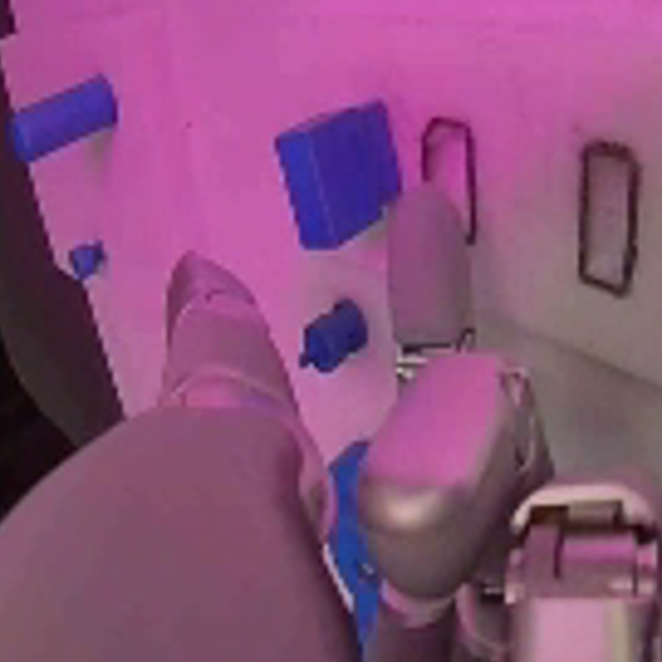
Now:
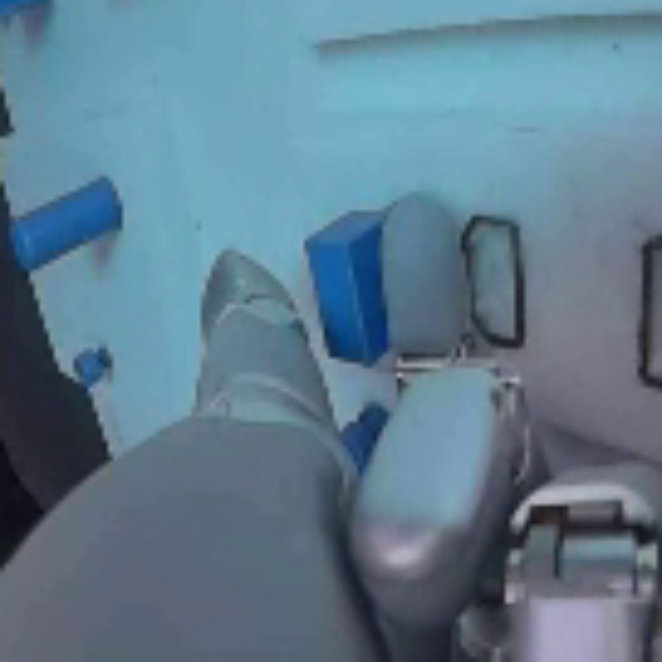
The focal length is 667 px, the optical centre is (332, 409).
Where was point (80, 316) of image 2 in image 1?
[77, 210]
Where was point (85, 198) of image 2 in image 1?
[83, 94]
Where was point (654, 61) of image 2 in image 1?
out of view
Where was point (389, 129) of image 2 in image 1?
[358, 34]
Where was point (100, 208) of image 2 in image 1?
[97, 104]
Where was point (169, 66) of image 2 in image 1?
out of view
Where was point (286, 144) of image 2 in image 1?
[268, 46]
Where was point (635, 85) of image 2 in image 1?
[580, 1]
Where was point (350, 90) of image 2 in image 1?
out of view
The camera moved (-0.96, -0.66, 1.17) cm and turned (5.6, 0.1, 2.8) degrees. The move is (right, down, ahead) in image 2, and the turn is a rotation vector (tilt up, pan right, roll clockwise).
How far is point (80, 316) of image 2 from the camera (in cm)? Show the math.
Match in image 1: (77, 210)
Lens distortion: too large to triangulate
Depth by eye ≈ 28.2 cm
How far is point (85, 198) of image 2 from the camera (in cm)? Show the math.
Match in image 1: (83, 94)
Lens distortion: too large to triangulate
Depth by eye ≈ 21.3 cm
